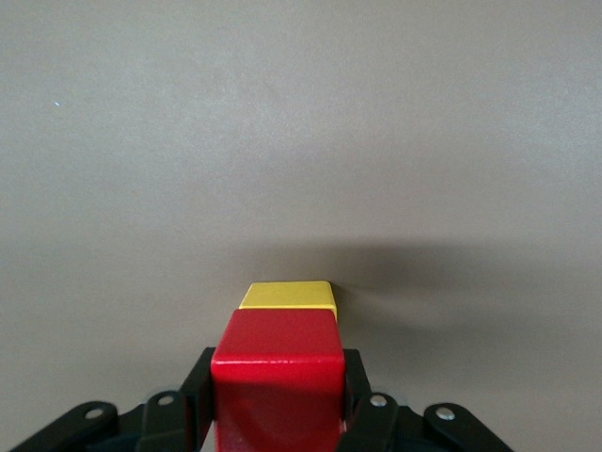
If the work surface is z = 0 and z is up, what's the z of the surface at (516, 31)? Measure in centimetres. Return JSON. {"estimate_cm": 0.0}
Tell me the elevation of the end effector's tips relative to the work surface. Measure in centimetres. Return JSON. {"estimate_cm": 7.1}
